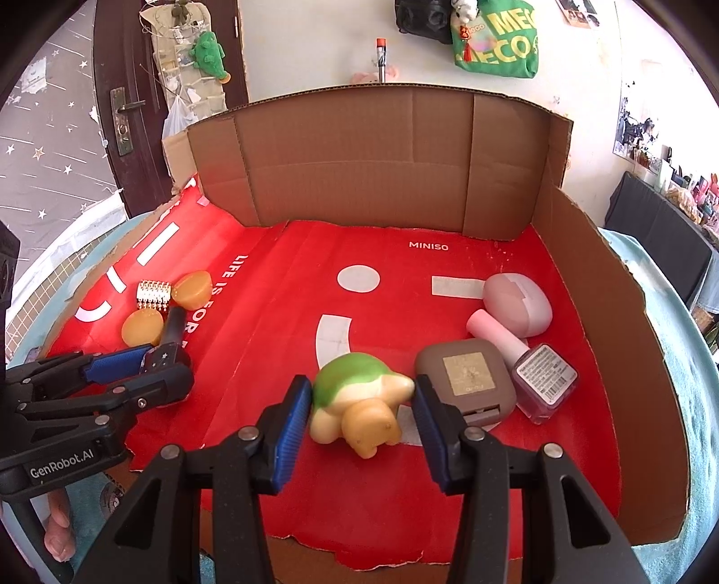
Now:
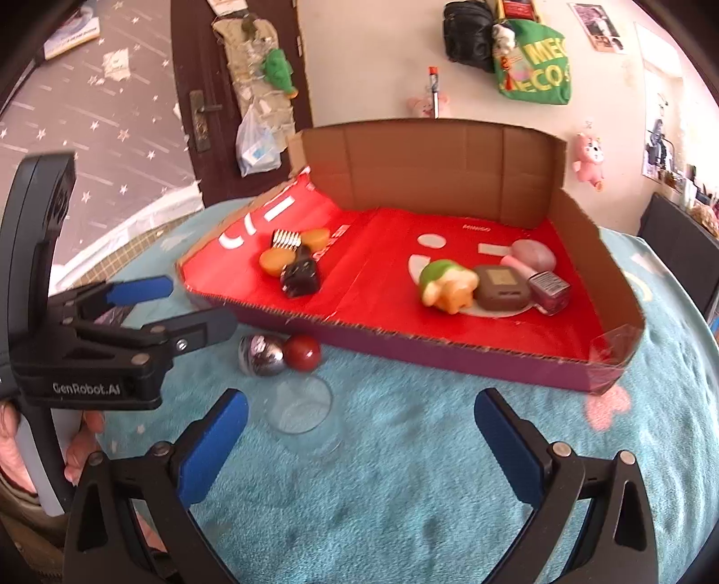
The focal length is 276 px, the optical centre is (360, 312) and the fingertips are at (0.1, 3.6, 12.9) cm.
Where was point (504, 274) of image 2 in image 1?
[475, 363]
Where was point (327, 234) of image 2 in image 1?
[208, 284]
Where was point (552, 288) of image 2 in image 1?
[553, 388]
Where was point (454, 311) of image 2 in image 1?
[369, 454]
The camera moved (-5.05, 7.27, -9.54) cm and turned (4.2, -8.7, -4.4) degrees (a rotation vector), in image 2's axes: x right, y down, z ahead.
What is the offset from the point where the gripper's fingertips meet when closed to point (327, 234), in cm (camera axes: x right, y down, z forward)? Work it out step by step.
Same point in image 1: (208, 284)
Lens distortion: too large to triangulate
Estimated depth ~ 30.5 cm
Right of the camera ~ -3.7 cm
Down from the camera ~ -8.8 cm
Offset = (right, down, depth) - fingertips = (-3.7, -8.8, 30.5) - (0.1, 3.6, 12.9) = (-3.8, -12.4, 17.6) cm
Between the fingers? no
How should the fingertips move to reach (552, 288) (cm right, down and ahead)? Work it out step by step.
Same point in image 1: (553, 388)
Lens distortion: too large to triangulate
Estimated depth ~ 18.7 cm
Right of the camera ~ 15.9 cm
Down from the camera ~ -1.9 cm
Offset = (right, down, depth) - fingertips = (15.9, -1.9, 18.7) - (0.1, 3.6, 12.9) = (15.8, -5.5, 5.8) cm
Between the fingers? no
